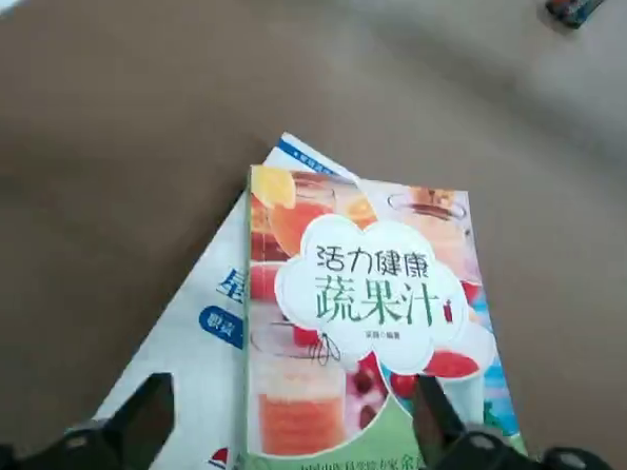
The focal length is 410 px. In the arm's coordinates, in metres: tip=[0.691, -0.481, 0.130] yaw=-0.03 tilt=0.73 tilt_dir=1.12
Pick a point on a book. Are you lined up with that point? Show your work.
Book: at (367, 300)
Going straight down, the gripper lands at: (254, 411)
Offset right in the picture ≈ 0.070 m
Offset up in the picture ≈ 0.073 m
Picture right, in the arm's axes = (cos(yaw), sin(yaw)) = (cos(-0.03), sin(-0.03)) = (1.000, -0.030)
Picture up, in the arm's axes = (-sin(yaw), cos(yaw)) = (0.030, 1.000)
Move = offset right × picture right + offset up × picture up = 0.070 × (1.000, -0.030) + 0.073 × (0.030, 1.000) = (0.072, 0.071) m
Goal = tip + move = (0.691, -0.481) + (0.072, 0.071) = (0.763, -0.410) m
Distance to move = √(0.072² + 0.071²) = 0.101 m
Lined up (within 0.02 m)? 0.101 ≥ 0.02, so no
